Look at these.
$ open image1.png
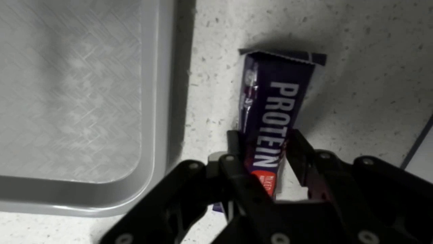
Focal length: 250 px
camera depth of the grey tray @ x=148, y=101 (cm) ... 15.3
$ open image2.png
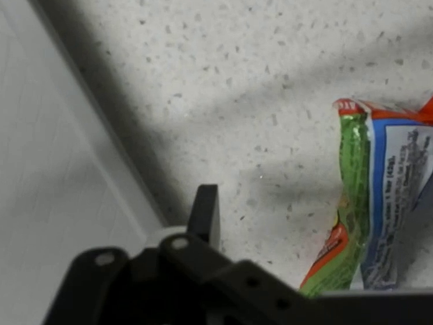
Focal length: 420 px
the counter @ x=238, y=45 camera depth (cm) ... 16.4
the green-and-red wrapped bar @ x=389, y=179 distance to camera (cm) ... 14.2
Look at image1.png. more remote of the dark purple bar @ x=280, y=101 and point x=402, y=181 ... dark purple bar @ x=280, y=101
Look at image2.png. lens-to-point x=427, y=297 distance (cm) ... 8.9
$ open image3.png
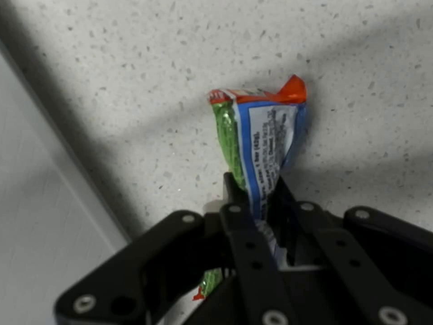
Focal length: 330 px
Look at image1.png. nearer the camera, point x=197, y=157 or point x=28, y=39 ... point x=28, y=39
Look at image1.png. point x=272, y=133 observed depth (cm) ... 14.6
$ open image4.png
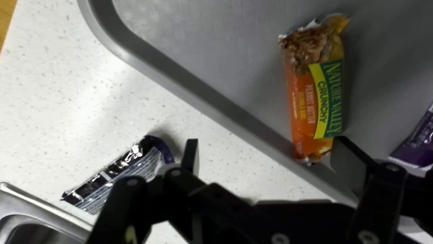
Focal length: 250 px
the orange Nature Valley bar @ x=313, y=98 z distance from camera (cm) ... 19.3
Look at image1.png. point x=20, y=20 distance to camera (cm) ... 13.6
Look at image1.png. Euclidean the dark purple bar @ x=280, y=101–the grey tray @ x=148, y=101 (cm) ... 7.9
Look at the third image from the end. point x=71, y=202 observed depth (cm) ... 19.6
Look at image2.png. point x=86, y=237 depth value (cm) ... 20.2
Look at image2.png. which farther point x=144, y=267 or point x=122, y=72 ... point x=122, y=72
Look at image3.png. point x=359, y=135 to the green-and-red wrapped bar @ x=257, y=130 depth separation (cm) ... 4.2
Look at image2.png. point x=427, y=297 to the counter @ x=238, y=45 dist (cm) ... 11.2
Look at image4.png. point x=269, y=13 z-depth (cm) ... 19.3
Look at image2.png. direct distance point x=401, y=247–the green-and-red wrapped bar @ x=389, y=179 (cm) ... 6.4
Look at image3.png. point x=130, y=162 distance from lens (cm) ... 17.9
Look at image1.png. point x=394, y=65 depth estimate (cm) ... 15.6
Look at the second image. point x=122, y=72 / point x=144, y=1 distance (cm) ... 2.9
